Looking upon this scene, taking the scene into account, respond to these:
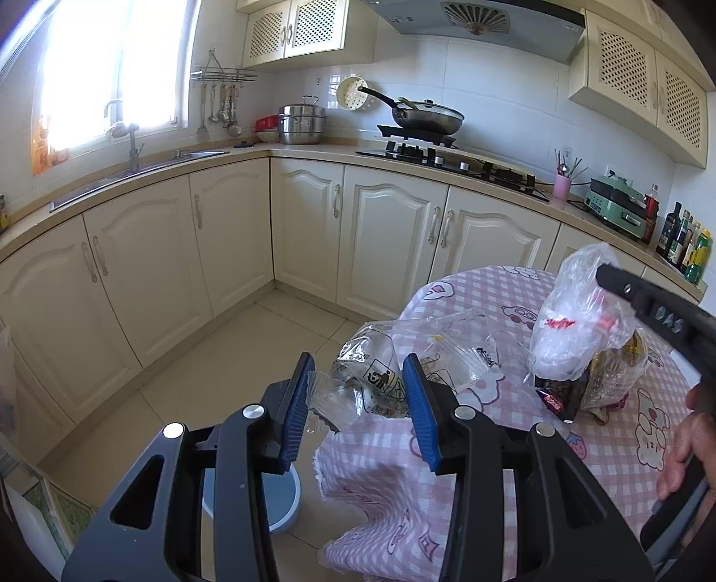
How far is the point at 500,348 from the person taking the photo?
0.275m

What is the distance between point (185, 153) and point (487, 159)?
1.407 m

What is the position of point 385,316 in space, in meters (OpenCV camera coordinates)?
(0.124, 0.112, 1.229)

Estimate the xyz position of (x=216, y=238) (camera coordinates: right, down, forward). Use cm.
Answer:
(-59.0, -22.0, 103.5)

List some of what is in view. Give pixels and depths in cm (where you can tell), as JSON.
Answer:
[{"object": "sink", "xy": [129, 174]}, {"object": "pan", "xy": [425, 117], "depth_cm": 93.6}, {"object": "bag", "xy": [577, 314], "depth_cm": 17.0}, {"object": "round table", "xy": [515, 287], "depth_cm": 39.2}, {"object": "dark snack packet", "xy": [560, 394], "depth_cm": 19.7}, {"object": "blue-grey round bin", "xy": [278, 497], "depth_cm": 59.3}]

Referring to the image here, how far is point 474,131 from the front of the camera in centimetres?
114.1

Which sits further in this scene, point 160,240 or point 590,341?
point 160,240

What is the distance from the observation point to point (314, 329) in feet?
4.253

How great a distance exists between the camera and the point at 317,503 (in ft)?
2.094

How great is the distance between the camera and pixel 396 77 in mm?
1172

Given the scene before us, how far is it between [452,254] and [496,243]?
6.64 inches

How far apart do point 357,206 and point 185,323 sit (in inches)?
34.37

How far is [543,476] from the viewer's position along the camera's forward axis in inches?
1.79

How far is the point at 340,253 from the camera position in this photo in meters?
1.198

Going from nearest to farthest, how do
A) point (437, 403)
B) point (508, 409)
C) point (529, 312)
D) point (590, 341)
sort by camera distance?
point (437, 403) < point (590, 341) < point (508, 409) < point (529, 312)

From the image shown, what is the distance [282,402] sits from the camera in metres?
0.085

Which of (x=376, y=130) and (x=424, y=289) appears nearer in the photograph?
(x=424, y=289)

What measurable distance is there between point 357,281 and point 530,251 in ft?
2.392
